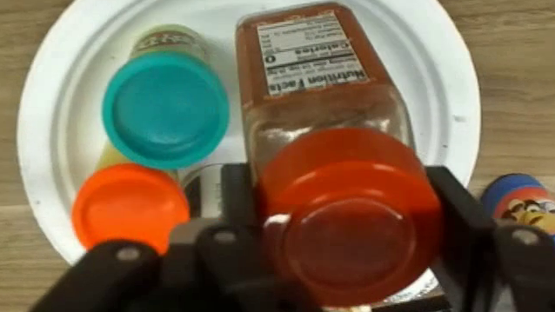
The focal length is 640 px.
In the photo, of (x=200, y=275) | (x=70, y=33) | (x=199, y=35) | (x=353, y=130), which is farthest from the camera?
(x=199, y=35)

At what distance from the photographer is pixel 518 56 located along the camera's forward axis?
318mm

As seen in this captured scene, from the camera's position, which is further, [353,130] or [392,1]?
[392,1]

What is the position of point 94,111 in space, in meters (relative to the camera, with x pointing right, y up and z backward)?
(-0.089, 0.021, -0.302)

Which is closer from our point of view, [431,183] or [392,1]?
[431,183]

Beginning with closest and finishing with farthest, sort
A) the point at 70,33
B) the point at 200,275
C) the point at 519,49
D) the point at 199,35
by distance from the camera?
the point at 200,275 < the point at 70,33 < the point at 199,35 < the point at 519,49

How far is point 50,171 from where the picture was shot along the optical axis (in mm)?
300

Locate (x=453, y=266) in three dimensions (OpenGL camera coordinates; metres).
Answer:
(0.039, -0.024, -0.147)

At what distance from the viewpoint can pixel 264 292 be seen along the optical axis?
4.00 inches

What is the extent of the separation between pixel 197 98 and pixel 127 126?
1.21 inches

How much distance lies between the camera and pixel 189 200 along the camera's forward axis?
0.30 meters

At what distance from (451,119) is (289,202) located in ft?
0.60

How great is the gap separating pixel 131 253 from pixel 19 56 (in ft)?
0.67

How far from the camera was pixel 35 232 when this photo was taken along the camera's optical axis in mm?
338

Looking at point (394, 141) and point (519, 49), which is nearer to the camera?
point (394, 141)

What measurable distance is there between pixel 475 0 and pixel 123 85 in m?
0.17

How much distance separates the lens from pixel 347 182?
14.4 cm

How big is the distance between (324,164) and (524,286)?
0.05 metres

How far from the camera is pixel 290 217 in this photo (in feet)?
0.48

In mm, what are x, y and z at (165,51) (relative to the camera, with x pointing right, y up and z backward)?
(-44, 41, -245)

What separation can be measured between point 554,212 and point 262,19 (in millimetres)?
189

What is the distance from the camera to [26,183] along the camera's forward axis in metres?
0.30

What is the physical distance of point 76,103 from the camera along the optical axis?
0.29 meters
